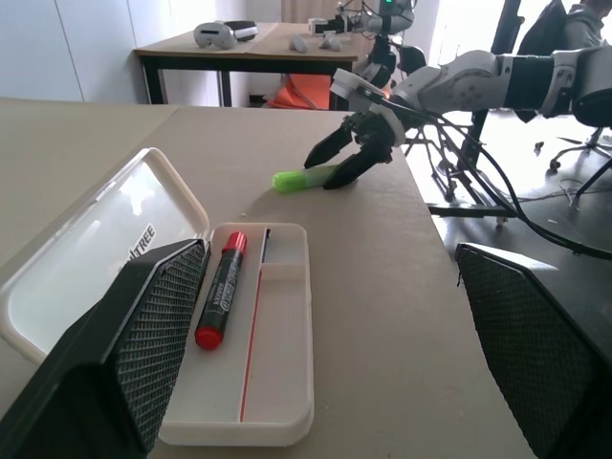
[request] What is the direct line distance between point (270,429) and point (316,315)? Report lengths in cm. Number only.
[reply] 9.5
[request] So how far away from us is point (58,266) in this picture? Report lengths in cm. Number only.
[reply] 18.6
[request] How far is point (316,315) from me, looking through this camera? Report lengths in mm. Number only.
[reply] 268
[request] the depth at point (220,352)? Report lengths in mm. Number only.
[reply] 244
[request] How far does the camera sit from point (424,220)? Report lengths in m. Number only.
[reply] 0.392
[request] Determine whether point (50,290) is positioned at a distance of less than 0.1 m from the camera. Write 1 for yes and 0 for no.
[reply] 0
